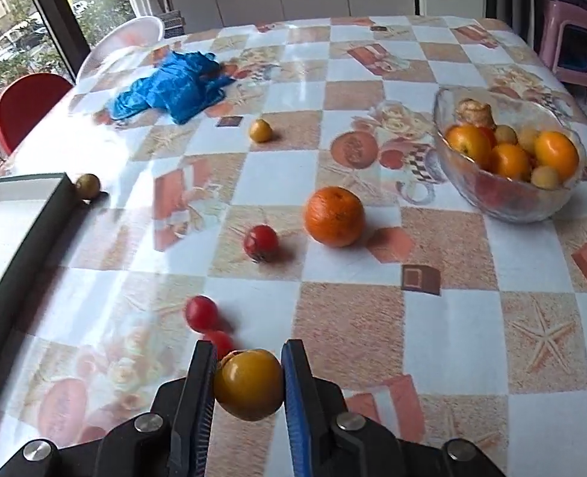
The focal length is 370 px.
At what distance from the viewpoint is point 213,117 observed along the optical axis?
372 mm

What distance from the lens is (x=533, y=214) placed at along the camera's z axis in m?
0.21

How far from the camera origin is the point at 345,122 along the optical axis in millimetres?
333

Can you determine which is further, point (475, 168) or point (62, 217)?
point (62, 217)

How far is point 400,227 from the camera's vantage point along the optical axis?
0.25 meters

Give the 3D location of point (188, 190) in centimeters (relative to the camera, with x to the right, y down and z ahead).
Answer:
(-8.7, -4.1, 30.0)

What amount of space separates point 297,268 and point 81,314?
0.522ft

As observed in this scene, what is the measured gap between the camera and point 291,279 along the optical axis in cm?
23.1

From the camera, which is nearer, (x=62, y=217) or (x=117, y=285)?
(x=117, y=285)

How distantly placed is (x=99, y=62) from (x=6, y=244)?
3.919 feet

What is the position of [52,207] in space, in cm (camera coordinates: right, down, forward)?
(-21.3, -3.1, 27.9)

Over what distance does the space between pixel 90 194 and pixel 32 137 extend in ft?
0.86

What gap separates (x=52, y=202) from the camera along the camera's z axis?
279 mm

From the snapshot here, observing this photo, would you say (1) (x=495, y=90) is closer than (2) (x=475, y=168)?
No

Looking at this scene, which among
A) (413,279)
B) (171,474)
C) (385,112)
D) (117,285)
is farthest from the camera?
(385,112)

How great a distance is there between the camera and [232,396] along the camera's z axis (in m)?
0.10

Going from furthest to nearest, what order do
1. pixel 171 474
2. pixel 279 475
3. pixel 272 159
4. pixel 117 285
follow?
1. pixel 272 159
2. pixel 117 285
3. pixel 279 475
4. pixel 171 474

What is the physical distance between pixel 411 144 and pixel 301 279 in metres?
0.16

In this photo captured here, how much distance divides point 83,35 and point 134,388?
4.861ft

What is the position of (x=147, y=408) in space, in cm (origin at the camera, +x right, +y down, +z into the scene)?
(-8.2, 9.8, 18.5)

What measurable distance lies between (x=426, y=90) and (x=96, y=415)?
0.41m

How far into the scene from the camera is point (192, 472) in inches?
2.53

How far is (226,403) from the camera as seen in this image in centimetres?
10.1
